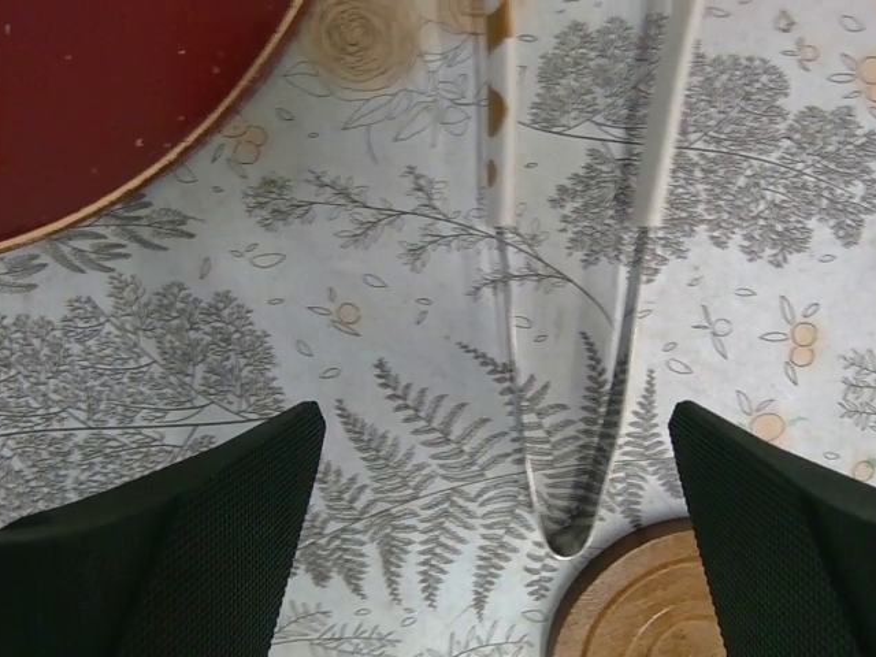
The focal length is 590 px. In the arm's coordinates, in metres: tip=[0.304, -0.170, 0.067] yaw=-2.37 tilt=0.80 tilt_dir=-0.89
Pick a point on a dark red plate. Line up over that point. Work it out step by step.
Dark red plate: at (92, 85)
Where the gripper would land: (486, 375)
Gap right in the picture ≈ -0.124 m
Gap up in the picture ≈ 0.094 m
Picture right, in the arm's axes = (cos(yaw), sin(yaw)) = (cos(-2.37), sin(-2.37)) = (-0.717, -0.697)
Picture up, in the arm's axes = (-sin(yaw), cos(yaw)) = (0.697, -0.717)
Move = gap right × picture right + gap up × picture up = -0.124 × (-0.717, -0.697) + 0.094 × (0.697, -0.717) = (0.154, 0.019) m
New position = tip + move = (0.304, -0.170) + (0.154, 0.019) = (0.458, -0.151) m
Distance to move = √(0.154² + 0.019²) = 0.155 m
Lined up before moving (within 0.02 m)? 0.155 ≥ 0.02, so no
